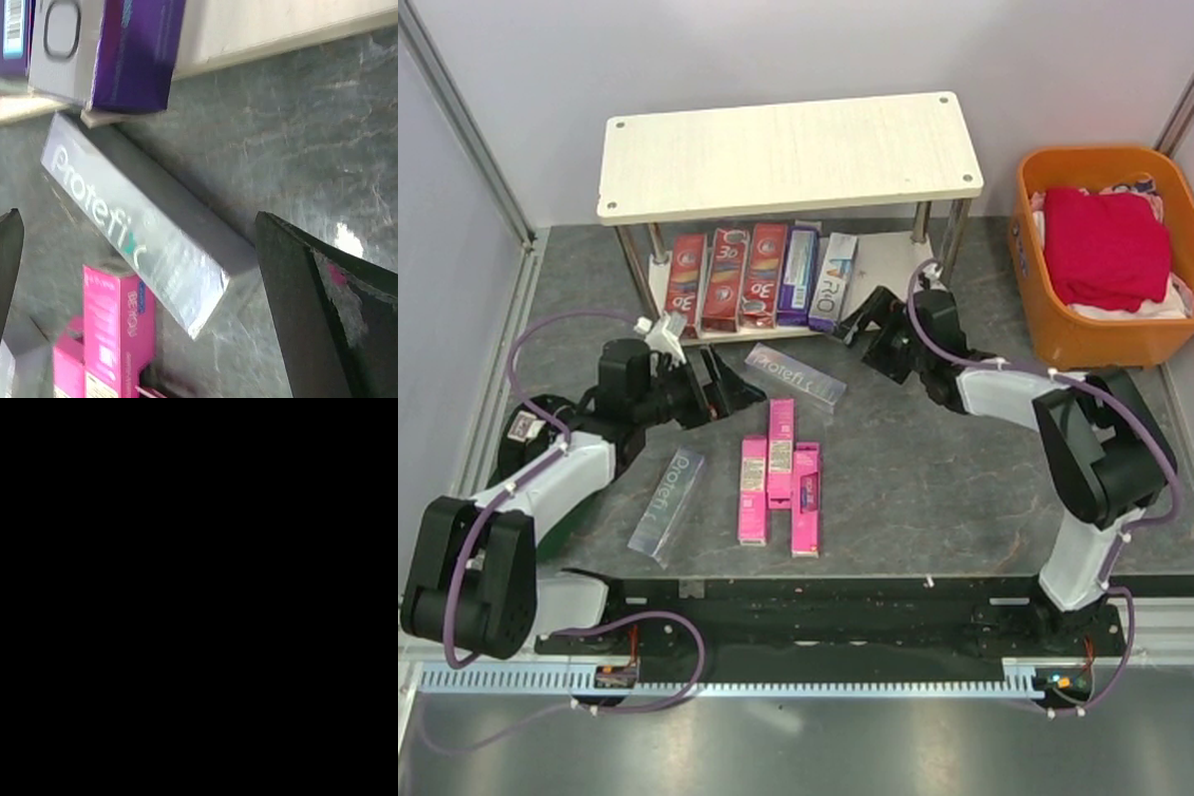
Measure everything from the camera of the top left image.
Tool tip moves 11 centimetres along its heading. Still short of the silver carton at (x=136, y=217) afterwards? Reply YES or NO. NO
